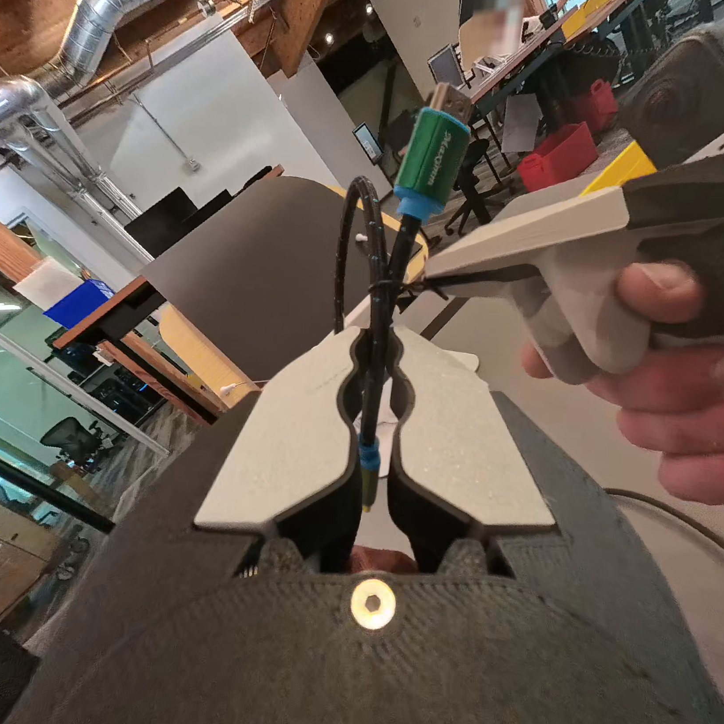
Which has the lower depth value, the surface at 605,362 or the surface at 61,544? the surface at 605,362
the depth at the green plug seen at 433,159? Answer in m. roughly 0.11m
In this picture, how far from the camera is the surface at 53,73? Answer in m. roughly 2.67m
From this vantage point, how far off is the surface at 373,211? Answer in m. roughly 0.12m
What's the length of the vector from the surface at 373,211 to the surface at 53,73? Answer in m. roughly 3.99m
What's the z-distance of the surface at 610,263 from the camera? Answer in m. roughly 0.11m
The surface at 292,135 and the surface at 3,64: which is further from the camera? the surface at 292,135
